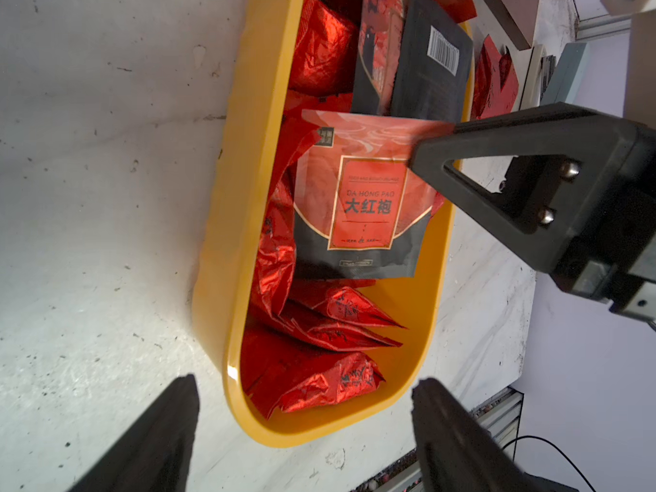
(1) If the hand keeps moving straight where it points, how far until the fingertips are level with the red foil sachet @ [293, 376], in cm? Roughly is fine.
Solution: 4 centimeters
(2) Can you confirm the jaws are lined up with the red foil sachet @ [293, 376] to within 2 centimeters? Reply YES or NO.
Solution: NO
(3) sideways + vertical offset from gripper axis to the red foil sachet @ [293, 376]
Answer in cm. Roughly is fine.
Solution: left by 1 centimeter; down by 5 centimeters
